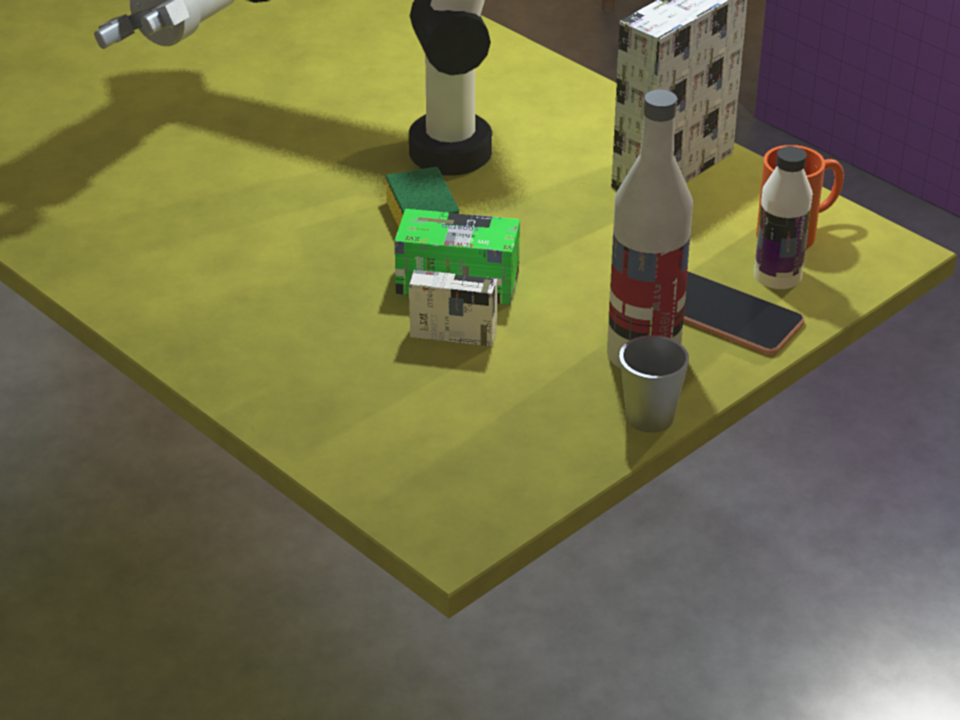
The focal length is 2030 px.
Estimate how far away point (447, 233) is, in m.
2.135
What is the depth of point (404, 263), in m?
2.140
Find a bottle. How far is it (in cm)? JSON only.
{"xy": [784, 222], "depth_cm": 212.4}
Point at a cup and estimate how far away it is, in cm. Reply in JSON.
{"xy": [652, 381], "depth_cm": 193.7}
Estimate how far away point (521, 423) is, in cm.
199.8
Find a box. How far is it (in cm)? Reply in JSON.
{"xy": [458, 248], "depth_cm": 211.7}
